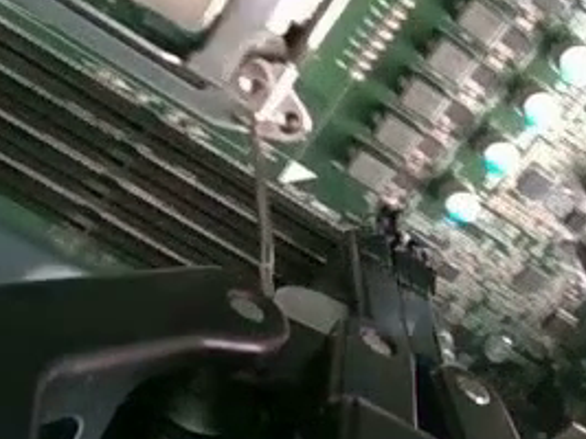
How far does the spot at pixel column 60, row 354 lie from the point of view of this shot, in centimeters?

8.8 cm

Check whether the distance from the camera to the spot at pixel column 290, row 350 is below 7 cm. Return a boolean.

false

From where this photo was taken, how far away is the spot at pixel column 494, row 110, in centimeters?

20.8 cm

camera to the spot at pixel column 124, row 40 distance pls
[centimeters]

20.3 cm

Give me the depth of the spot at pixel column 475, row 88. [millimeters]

206 mm

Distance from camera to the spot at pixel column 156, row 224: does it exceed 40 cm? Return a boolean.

false

